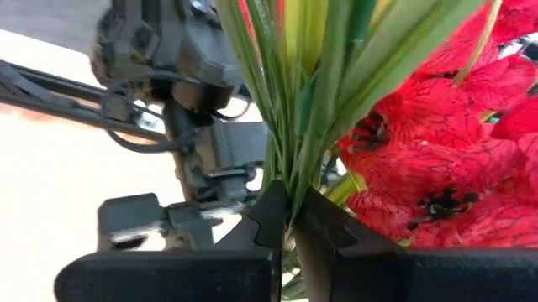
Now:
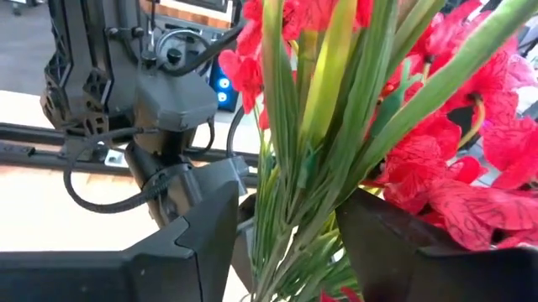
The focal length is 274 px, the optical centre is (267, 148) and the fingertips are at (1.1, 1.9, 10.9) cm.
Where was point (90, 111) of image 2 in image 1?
[135, 65]
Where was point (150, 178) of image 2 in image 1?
[181, 134]
